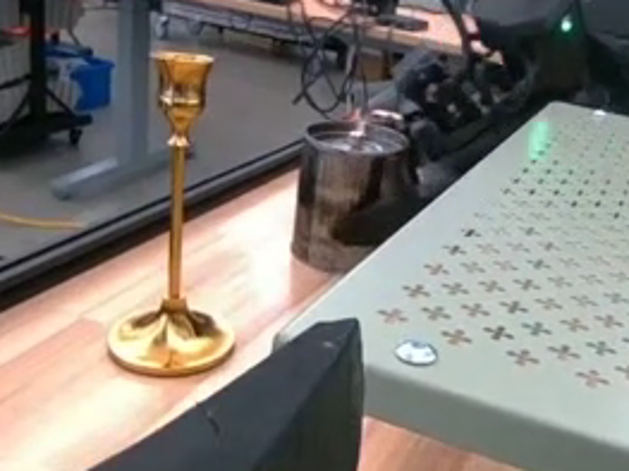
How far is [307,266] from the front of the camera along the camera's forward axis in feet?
1.85

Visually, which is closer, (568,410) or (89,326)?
(568,410)

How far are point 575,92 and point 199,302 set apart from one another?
0.925 ft

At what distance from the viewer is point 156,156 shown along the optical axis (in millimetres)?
3343

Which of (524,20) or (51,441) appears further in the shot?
(524,20)

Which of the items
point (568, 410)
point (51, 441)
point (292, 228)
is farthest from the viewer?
point (292, 228)

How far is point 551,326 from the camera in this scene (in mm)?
195

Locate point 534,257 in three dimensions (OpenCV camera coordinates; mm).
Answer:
(69, 7, 234)

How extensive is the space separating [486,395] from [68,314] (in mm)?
362

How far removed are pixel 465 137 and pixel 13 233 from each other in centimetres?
235.0

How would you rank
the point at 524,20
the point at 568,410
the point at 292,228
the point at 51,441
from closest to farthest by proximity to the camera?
the point at 568,410 → the point at 51,441 → the point at 524,20 → the point at 292,228

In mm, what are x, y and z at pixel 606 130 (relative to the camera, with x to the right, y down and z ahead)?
(149, -54, 375)

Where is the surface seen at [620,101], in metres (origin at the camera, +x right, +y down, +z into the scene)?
(0.219, -0.096, 0.525)

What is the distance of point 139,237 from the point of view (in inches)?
22.56

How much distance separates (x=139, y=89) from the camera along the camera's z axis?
328.4 centimetres

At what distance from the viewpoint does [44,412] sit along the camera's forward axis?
1.297 ft

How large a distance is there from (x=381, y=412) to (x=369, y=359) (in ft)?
0.04

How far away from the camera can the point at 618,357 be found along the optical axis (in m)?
0.18

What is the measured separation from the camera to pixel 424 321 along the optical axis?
0.19 metres

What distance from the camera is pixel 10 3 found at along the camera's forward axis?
308.3 cm

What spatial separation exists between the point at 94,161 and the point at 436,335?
3247 millimetres

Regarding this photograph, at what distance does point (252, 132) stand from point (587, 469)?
3307mm

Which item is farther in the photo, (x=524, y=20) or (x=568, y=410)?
(x=524, y=20)
